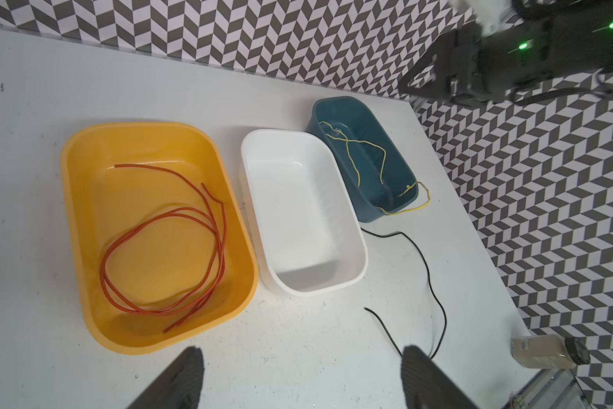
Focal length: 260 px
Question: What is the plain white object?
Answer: an empty plastic tray

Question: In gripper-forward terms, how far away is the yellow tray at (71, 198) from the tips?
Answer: around 18.5 cm

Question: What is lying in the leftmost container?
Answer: a red wire

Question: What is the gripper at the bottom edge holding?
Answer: It isn't holding anything.

